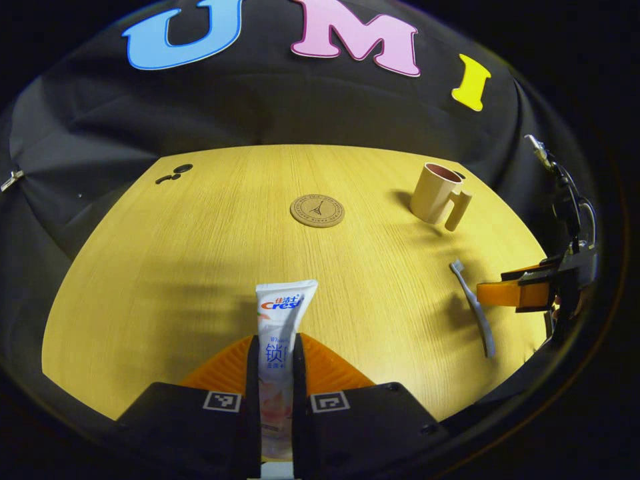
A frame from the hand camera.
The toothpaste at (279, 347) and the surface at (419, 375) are 189 mm apart.
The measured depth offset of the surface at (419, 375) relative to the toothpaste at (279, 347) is 62 mm.
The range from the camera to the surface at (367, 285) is 265 mm.
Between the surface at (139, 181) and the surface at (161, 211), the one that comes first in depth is the surface at (161, 211).
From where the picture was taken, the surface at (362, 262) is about 292 mm away.
